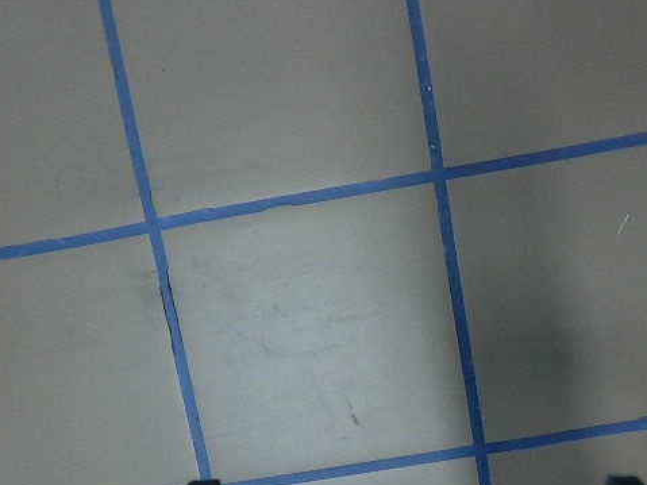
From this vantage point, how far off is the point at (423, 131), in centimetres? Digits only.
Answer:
50.6
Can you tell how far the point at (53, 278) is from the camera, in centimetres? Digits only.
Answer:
54.4
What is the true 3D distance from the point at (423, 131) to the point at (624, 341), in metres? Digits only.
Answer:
0.244
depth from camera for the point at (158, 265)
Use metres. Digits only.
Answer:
0.536
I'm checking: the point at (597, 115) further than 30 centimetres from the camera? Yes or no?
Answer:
Yes
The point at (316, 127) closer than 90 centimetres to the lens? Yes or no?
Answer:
Yes
